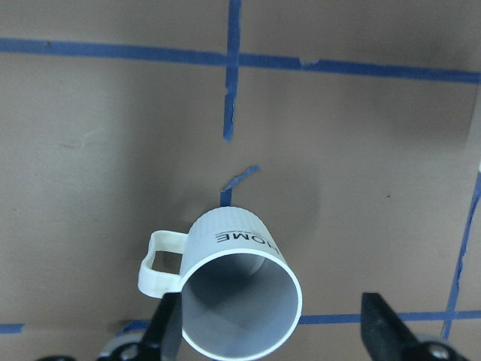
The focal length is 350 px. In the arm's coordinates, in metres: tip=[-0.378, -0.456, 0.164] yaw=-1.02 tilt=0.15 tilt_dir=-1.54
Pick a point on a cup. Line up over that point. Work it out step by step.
Cup: at (234, 312)
Where the gripper would land: (248, 251)
Gap right in the image ≈ -0.007 m
Gap up in the image ≈ -0.069 m
Image right, in the arm's axes = (cos(yaw), sin(yaw)) = (cos(-1.02), sin(-1.02)) = (0.523, -0.852)
Image up, in the arm's axes = (-sin(yaw), cos(yaw)) = (0.852, 0.523)
Move = gap right × image right + gap up × image up = -0.007 × (0.523, -0.852) + (-0.069) × (0.852, 0.523) = (-0.062, -0.030) m
New position = tip + move = (-0.378, -0.456) + (-0.062, -0.030) = (-0.440, -0.486) m
Length of the move = √((-0.062)² + (-0.030)²) = 0.069 m
Lined up before moving (within 0.02 m)? 0.069 ≥ 0.02, so no
